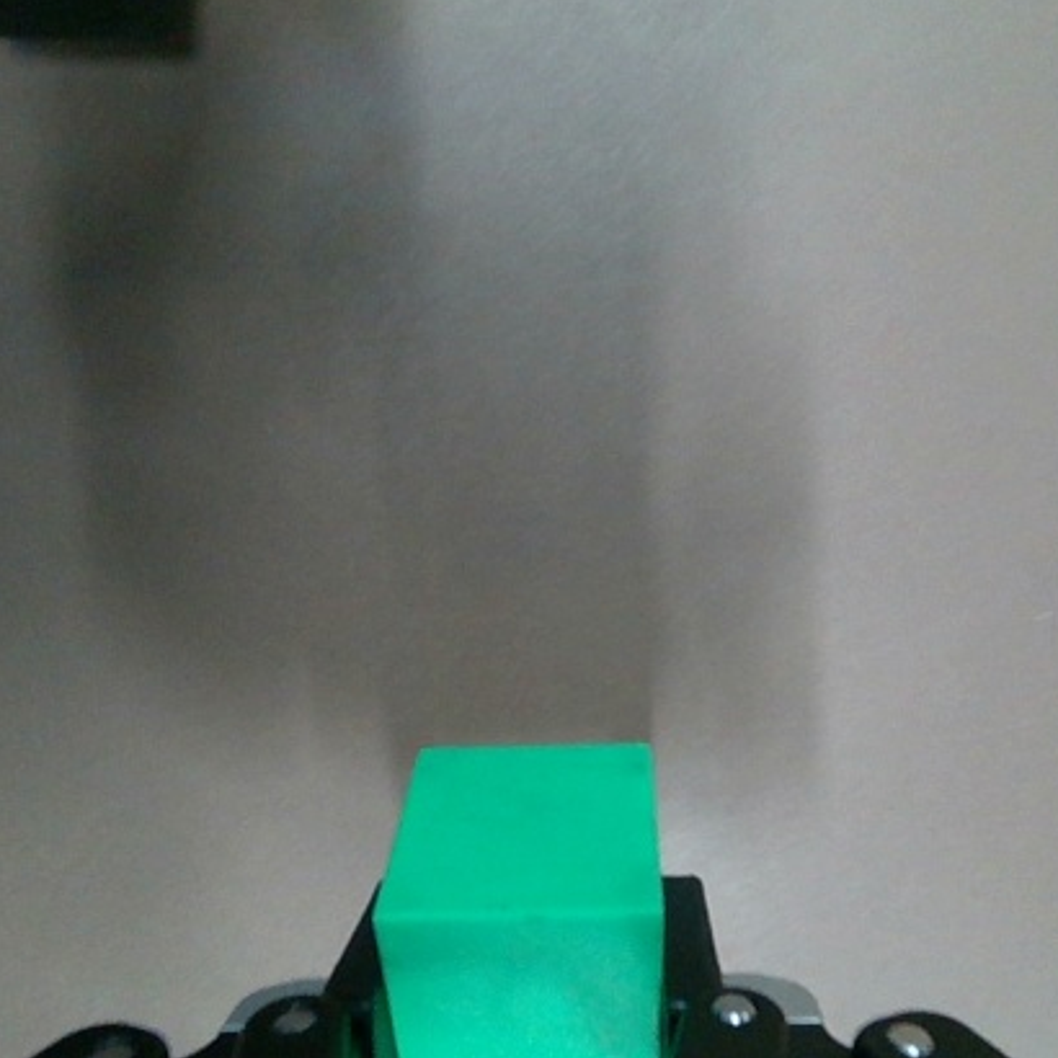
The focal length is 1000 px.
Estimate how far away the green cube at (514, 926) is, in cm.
12.2
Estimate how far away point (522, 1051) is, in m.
0.13
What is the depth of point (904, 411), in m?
0.20
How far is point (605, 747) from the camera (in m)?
0.16
